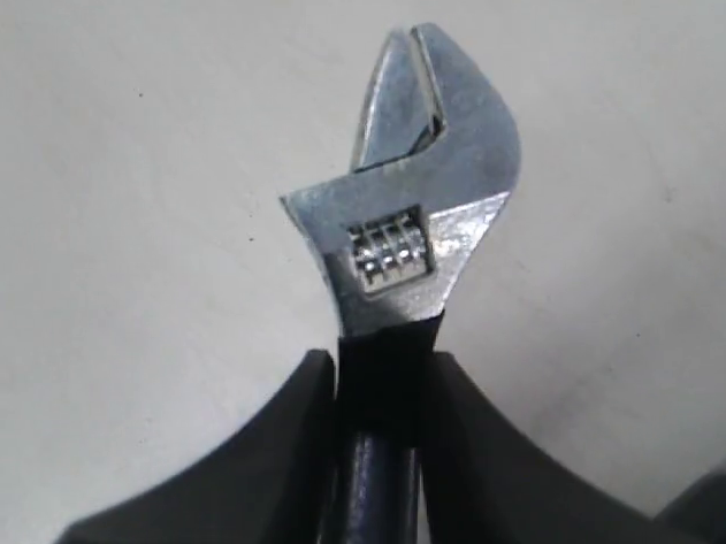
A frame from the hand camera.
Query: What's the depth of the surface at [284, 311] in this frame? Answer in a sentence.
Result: The camera sees the surface at [284, 311] at a depth of 19.5 centimetres.
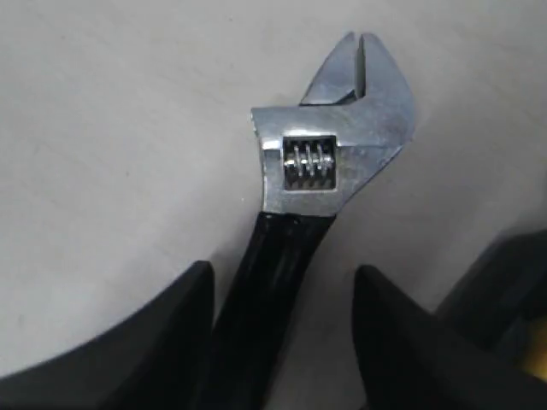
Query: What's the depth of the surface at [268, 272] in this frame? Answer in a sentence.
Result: The camera sees the surface at [268, 272] at a depth of 12.0 centimetres.
